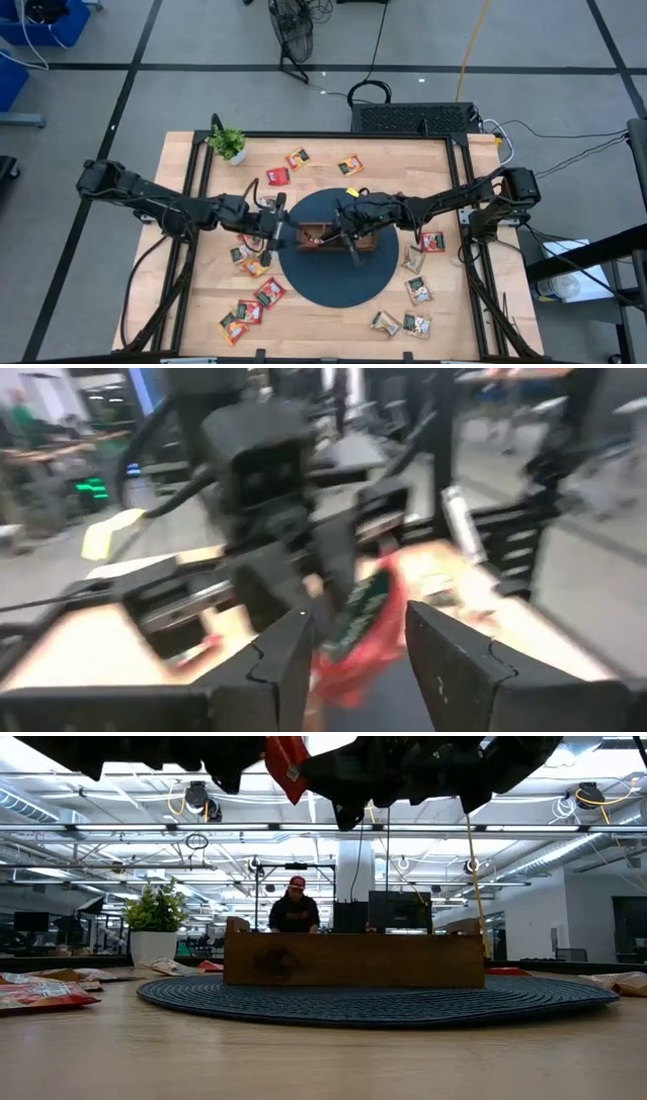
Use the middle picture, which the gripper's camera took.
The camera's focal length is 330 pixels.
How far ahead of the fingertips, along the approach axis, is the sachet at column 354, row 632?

0.015 m.

